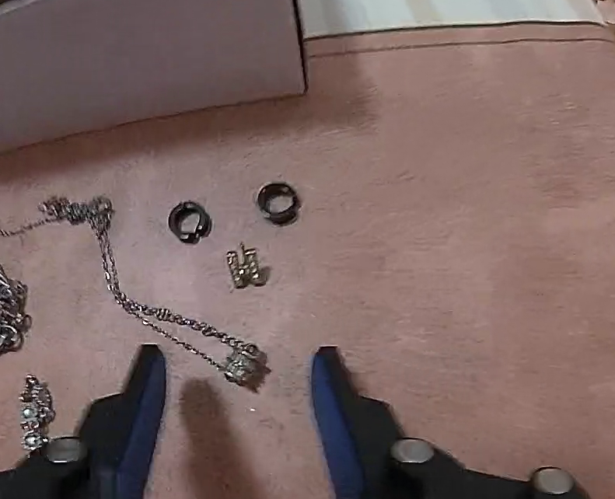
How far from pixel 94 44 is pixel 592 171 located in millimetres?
181

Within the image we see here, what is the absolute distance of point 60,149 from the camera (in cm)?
17.4

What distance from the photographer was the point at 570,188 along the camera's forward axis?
15.3 centimetres

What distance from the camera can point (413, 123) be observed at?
6.55 inches

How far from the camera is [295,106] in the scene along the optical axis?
172 mm

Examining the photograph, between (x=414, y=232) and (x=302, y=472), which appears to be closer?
(x=302, y=472)

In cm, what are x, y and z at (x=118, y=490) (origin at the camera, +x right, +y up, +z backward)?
(-3.1, -4.2, -6.9)

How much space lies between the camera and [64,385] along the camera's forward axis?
0.138m

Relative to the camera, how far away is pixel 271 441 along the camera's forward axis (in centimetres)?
13.0

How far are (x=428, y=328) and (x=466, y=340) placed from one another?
12 mm

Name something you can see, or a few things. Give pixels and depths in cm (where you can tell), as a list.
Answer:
- pendant [245, 366]: 13.7 cm
- open white cardboard box [100, 51]: 13.6 cm
- pink cloth [435, 191]: 15.6 cm
- thin necklace [155, 316]

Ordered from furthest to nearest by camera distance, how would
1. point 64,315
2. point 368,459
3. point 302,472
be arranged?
point 64,315 > point 302,472 > point 368,459

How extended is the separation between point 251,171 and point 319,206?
0.027m

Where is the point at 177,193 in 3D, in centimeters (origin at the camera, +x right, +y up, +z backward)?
(-4.5, 2.0, -16.2)

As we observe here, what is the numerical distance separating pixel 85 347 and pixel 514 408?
137mm

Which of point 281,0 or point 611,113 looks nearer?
point 281,0

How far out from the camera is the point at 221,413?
134 millimetres

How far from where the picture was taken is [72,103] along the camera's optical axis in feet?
0.516
